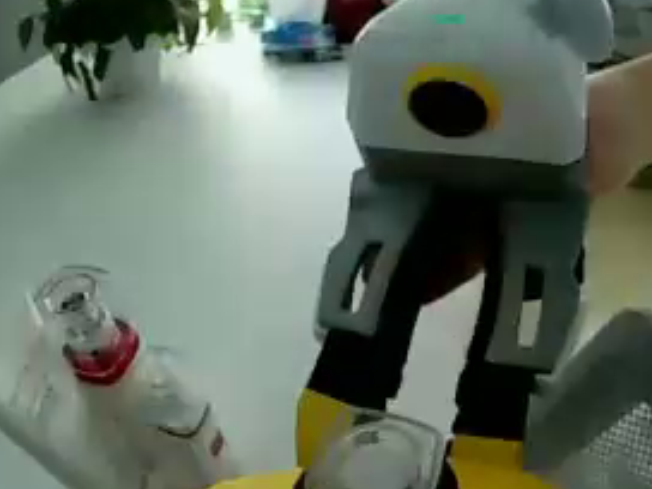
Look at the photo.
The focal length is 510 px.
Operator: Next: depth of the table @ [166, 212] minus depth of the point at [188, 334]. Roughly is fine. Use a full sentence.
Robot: With the point at [188, 334] set to zero depth, the table @ [166, 212] sits at 0.16 meters.
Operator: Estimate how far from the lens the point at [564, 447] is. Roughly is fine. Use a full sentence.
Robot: The point at [564, 447] has a depth from the camera of 0.25 meters.
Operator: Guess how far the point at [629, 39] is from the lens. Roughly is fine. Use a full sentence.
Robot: The photo places the point at [629, 39] at a depth of 1.76 meters.
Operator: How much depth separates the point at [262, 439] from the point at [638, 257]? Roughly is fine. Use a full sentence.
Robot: The distance from the camera to the point at [638, 257] exceeds that to the point at [262, 439] by 1.24 meters.
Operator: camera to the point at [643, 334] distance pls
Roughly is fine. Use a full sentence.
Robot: From the lens, the point at [643, 334] is about 0.20 meters away.
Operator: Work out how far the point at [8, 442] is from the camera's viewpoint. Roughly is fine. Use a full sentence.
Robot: Along the camera's viewing axis, the point at [8, 442] is 0.33 meters out.
